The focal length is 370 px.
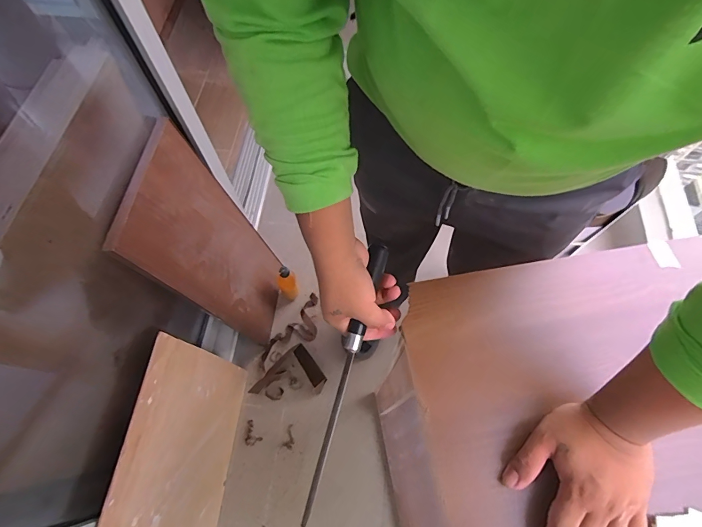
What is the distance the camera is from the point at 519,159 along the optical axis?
0.265m

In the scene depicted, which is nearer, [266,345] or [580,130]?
[580,130]

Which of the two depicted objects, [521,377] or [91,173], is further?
[91,173]

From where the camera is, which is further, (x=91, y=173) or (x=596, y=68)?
(x=91, y=173)

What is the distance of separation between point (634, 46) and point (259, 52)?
24.8cm

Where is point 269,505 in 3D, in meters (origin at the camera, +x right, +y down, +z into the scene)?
(-0.203, 0.604, 0.929)

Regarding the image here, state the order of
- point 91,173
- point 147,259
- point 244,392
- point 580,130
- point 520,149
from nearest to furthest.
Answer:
1. point 580,130
2. point 520,149
3. point 91,173
4. point 147,259
5. point 244,392

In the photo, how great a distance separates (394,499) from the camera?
3.059 feet

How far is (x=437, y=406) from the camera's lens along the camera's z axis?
39.5cm

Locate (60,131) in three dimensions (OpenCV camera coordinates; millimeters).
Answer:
(-364, -166, 467)

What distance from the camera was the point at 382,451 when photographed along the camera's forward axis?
0.981 meters

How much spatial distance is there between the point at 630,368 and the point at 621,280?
0.534 feet

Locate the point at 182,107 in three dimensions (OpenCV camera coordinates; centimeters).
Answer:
(-30.6, -28.5, 67.7)

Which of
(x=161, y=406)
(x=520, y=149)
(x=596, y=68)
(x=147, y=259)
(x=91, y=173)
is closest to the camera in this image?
(x=596, y=68)

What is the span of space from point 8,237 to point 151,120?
0.301 m

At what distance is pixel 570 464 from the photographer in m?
0.342

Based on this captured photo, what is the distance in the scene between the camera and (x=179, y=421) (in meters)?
0.753

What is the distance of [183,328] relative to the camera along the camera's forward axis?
3.282 ft

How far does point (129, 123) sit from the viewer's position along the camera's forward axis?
602 millimetres

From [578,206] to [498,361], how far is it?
0.233m

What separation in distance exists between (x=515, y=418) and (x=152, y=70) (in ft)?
2.339

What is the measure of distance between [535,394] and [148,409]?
623 mm

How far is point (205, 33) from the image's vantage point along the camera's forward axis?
1.462 meters
